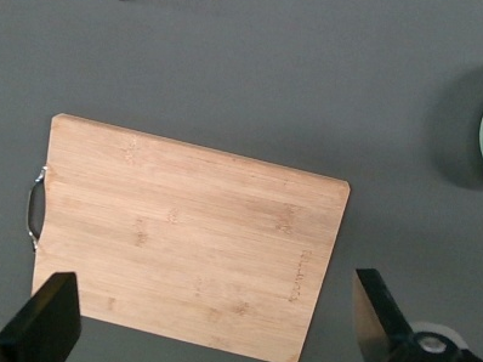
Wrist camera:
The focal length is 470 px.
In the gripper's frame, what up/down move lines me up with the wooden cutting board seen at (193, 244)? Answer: down 10.8 cm
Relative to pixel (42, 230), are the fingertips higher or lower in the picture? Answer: lower
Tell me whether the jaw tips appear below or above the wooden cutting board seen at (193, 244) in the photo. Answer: below
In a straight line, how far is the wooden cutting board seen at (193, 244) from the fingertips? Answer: 38.1 cm
